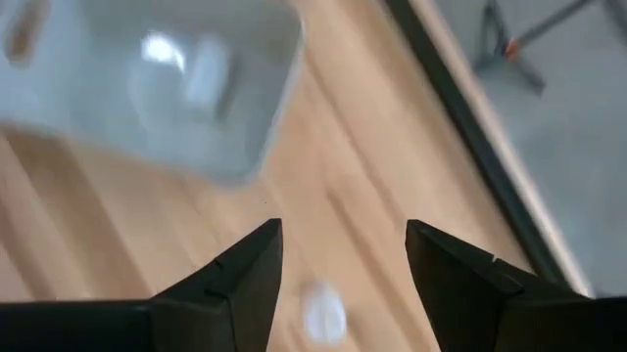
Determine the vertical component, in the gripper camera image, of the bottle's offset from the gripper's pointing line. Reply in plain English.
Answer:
Moving 6.7 inches down aligns it.
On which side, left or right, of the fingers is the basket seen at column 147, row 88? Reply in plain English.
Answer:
Left!
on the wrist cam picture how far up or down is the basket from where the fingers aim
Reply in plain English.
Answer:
1.2 inches up in the tool frame.
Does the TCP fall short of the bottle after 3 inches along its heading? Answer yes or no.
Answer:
yes
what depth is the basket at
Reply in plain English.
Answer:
The camera is 11.3 inches from the basket.
